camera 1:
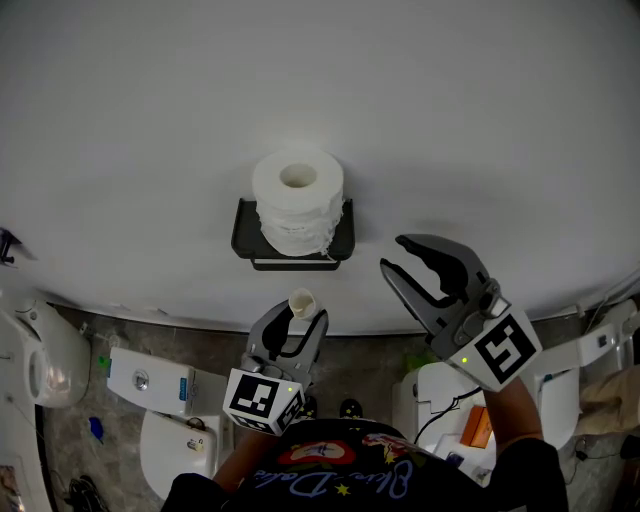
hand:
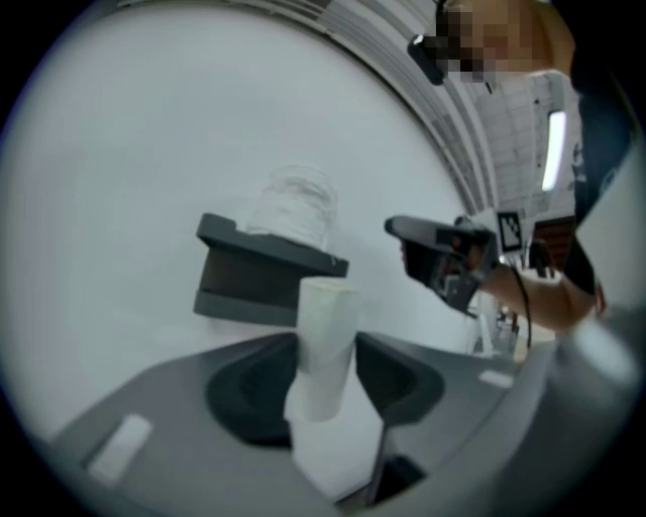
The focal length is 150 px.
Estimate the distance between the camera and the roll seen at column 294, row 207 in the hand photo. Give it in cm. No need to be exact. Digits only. 15
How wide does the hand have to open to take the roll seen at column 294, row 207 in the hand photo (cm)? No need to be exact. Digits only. 9
